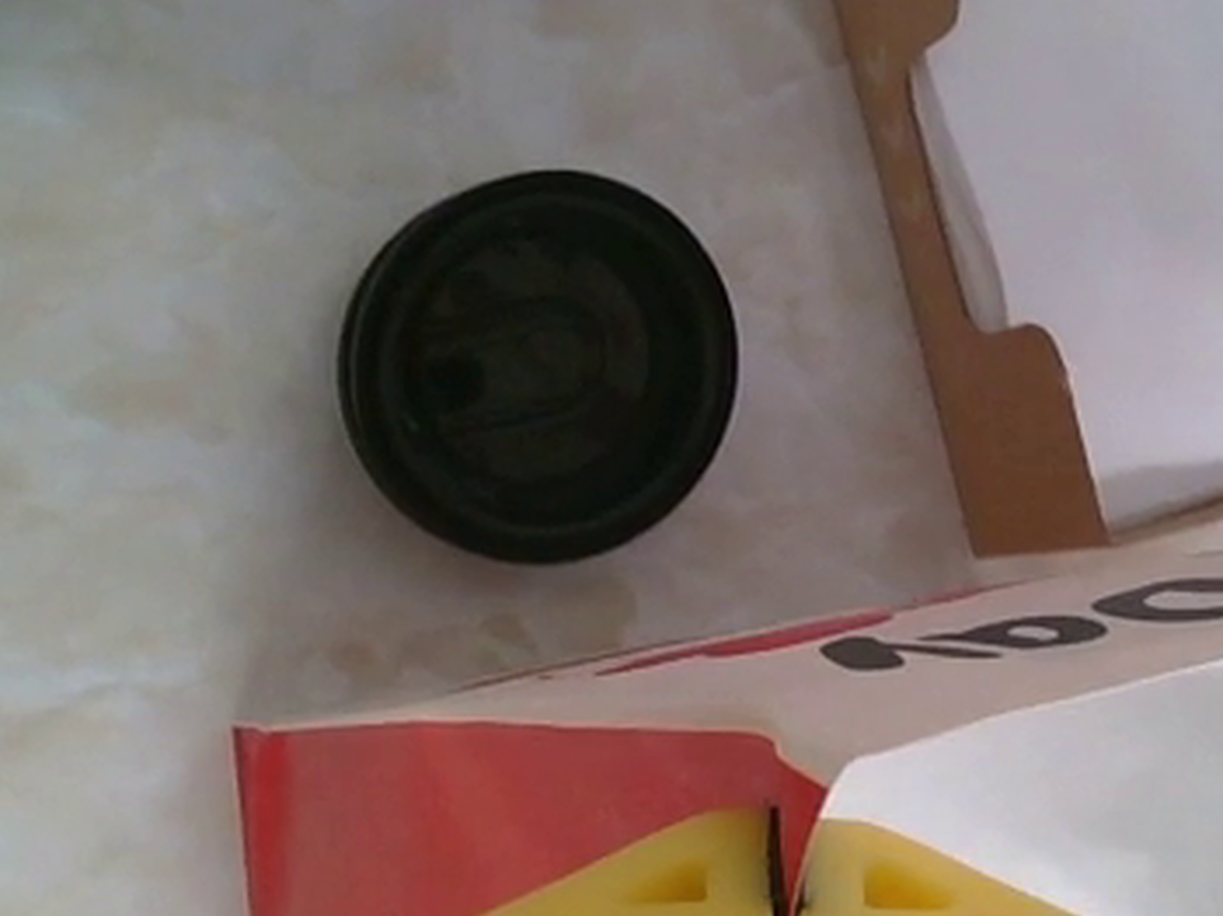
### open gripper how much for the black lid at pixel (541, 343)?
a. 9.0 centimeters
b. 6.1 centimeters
a.

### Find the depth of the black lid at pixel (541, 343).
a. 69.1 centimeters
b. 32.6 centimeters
b.

